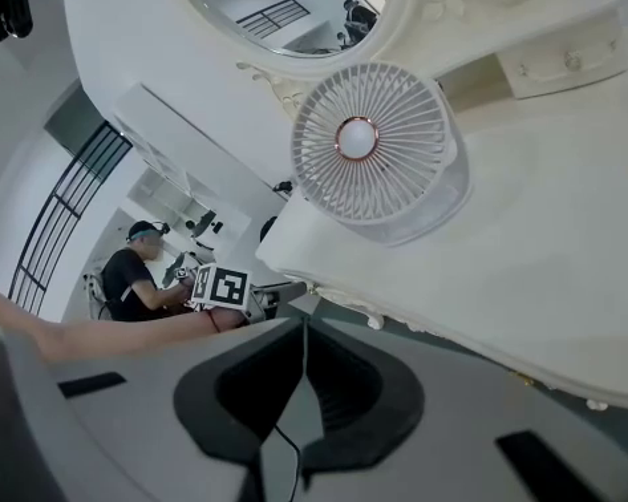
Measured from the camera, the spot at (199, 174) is 1.042 metres away.
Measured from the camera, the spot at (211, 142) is 1.037 metres away.
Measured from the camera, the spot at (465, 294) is 0.148 metres away.
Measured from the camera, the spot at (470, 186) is 0.170 metres away.
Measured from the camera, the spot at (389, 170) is 0.147 metres away.
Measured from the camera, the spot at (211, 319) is 0.283 metres away.
